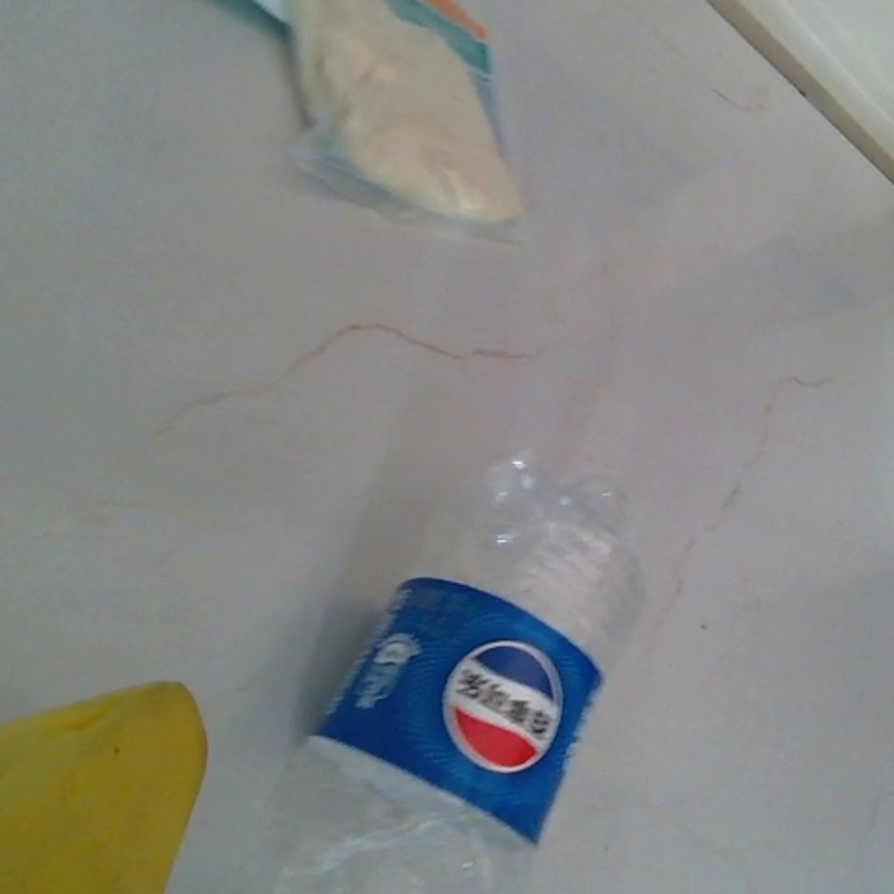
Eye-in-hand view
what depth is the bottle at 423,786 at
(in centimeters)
About 14.2 centimeters
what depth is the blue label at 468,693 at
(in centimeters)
About 15.2 centimeters
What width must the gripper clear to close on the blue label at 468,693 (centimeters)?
About 5.0 centimeters
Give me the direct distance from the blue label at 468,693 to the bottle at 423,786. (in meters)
About 0.020 meters
